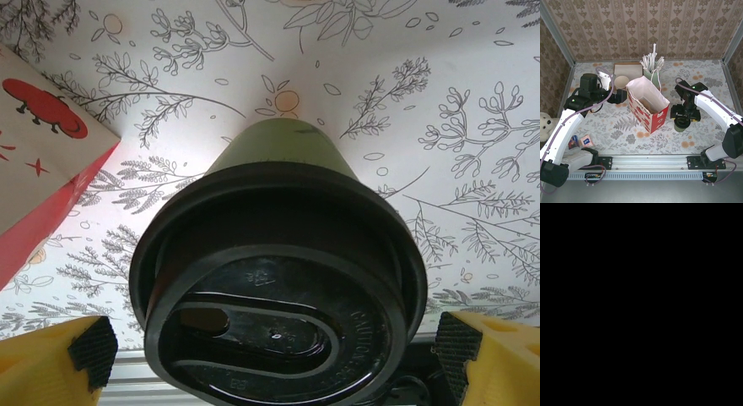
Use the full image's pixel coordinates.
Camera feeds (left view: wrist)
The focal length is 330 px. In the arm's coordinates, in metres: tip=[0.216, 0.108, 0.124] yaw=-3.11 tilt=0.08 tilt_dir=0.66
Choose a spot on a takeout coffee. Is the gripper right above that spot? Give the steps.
Takeout coffee: at (278, 280)
Going straight down, the gripper lands at: (276, 328)
Gap right in the image ~ 0.001 m
Gap up in the image ~ 0.020 m
Image right, in the arm's axes = (cos(yaw), sin(yaw)) = (cos(-3.11), sin(-3.11)) = (-1.000, -0.032)
Image up, in the arm's axes = (-sin(yaw), cos(yaw)) = (0.032, -1.000)
Move = gap right * image right + gap up * image up = 0.001 * (-1.000, -0.032) + 0.020 * (0.032, -1.000) = (0.000, -0.020) m
New position = tip + move = (0.216, 0.108) + (0.000, -0.020) = (0.216, 0.088) m
Length of the move = sqrt(0.000**2 + (-0.020)**2) = 0.02000 m
Lined up (within 0.02 m)? 0.02000 >= 0.02, so no
